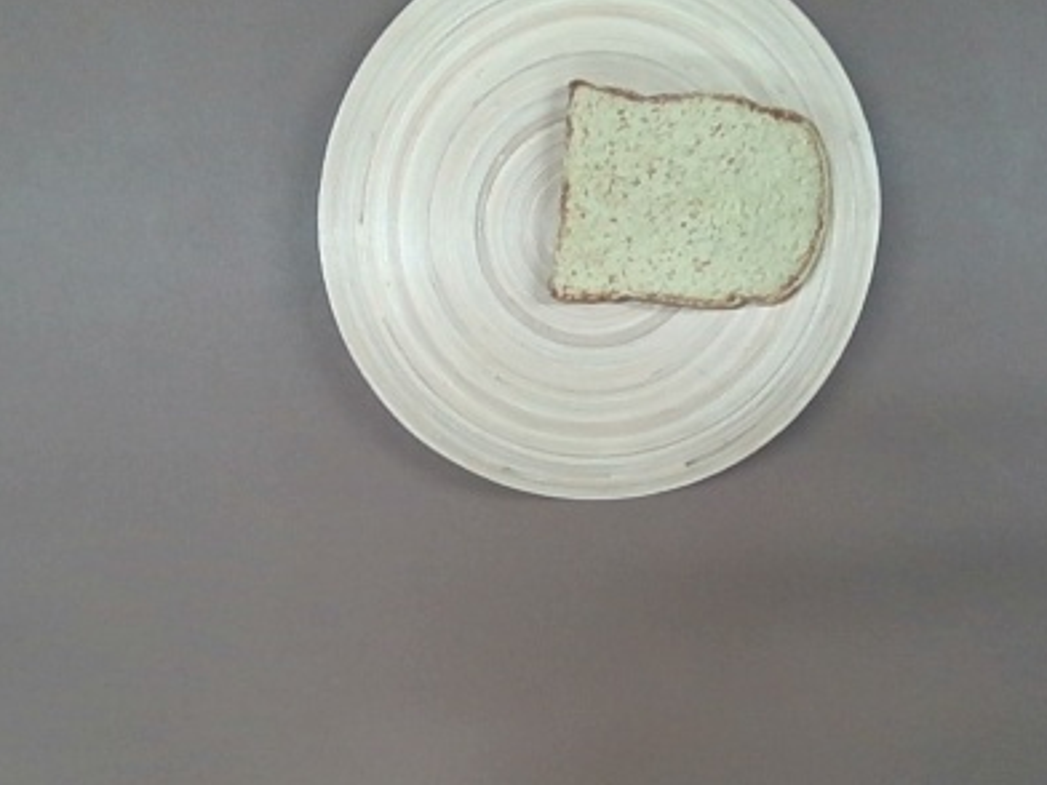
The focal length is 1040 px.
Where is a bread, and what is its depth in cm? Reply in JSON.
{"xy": [698, 196], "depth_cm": 56.1}
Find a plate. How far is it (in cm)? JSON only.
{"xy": [548, 396], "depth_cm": 60.1}
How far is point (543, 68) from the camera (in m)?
0.568
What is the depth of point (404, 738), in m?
0.665
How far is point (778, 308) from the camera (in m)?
0.572
